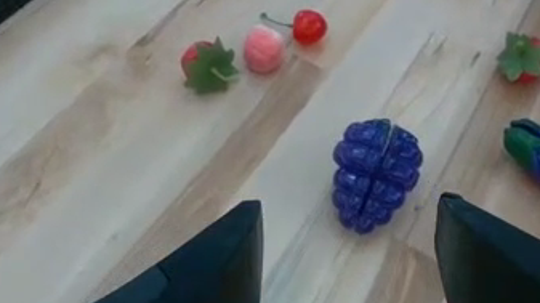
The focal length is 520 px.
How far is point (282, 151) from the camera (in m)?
0.330
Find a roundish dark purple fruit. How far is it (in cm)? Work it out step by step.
Pixel: (377, 154)
Edge pixels: (341, 222), (398, 127)
Span in pixels = sqrt((398 - 341)^2 + (222 - 127)^2) = 111 px
Physical span: about 6.1 cm
Depth = focal length * physical span / span in pixels = 520 * 6.1 / 111 = 28.6 cm
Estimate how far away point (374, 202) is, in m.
0.281
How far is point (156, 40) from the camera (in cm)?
37.7
